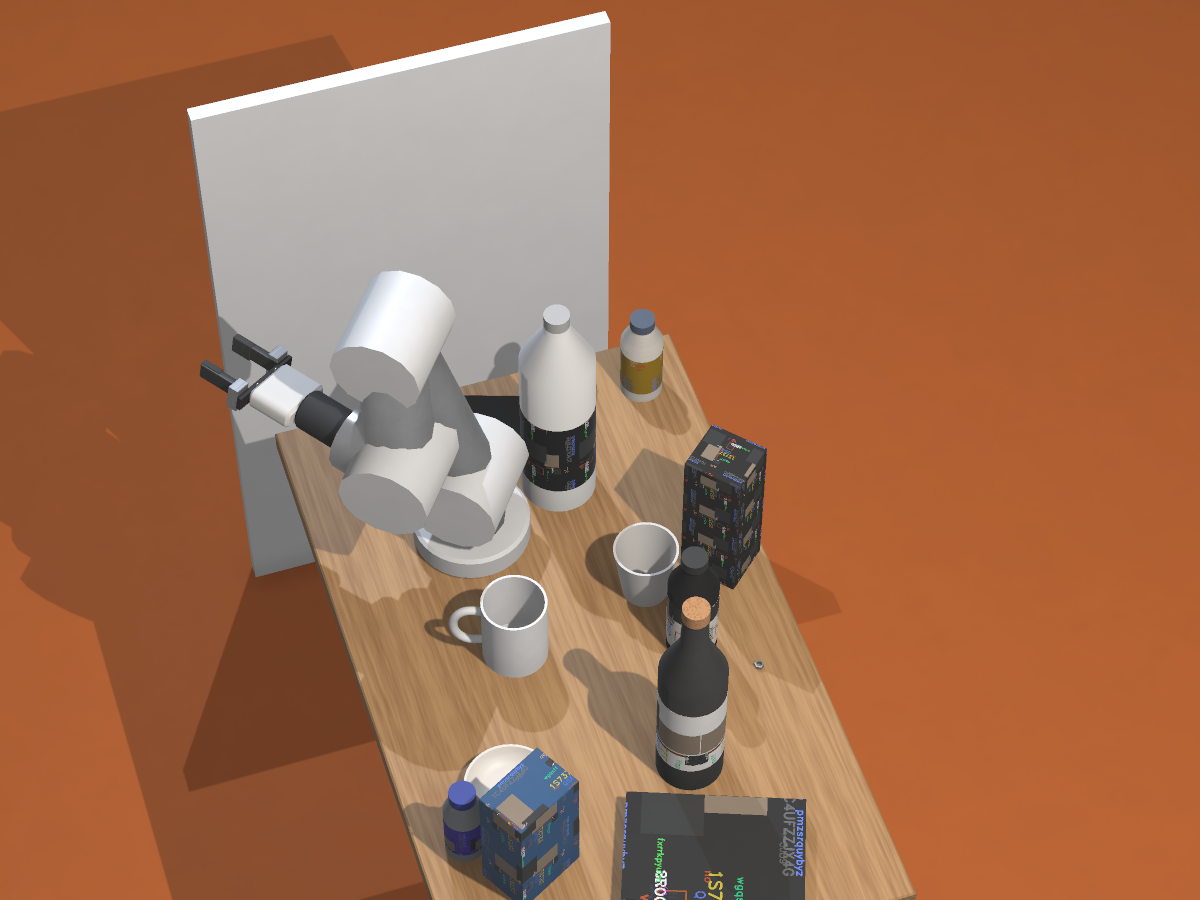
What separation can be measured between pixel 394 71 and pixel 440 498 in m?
0.548

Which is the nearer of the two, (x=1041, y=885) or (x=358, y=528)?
(x=358, y=528)

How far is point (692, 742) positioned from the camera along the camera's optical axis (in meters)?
3.531

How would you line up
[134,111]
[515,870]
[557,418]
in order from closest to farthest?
[515,870] → [557,418] → [134,111]

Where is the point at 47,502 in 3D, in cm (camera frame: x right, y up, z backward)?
(-79.1, -7.5, -466.1)

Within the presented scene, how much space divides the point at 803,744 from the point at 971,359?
4.284ft

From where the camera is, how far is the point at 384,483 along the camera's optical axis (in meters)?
3.573

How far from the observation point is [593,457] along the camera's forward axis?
380.4 centimetres

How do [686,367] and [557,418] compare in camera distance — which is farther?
[686,367]

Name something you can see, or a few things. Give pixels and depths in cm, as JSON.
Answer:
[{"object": "bottle", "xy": [691, 703], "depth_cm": 346.9}, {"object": "cup", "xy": [645, 562], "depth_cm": 377.7}]

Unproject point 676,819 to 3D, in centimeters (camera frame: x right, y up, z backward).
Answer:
(8.3, -40.3, -355.5)

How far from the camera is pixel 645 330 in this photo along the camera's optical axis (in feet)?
12.626

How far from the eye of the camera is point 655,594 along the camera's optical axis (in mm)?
3735

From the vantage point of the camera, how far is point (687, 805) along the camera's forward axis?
356.6 centimetres

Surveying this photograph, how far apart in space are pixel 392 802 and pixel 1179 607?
3.720 feet

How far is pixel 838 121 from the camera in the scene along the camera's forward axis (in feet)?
16.775

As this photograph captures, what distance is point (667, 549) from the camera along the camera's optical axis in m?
3.744

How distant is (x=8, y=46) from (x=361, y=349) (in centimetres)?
190.3
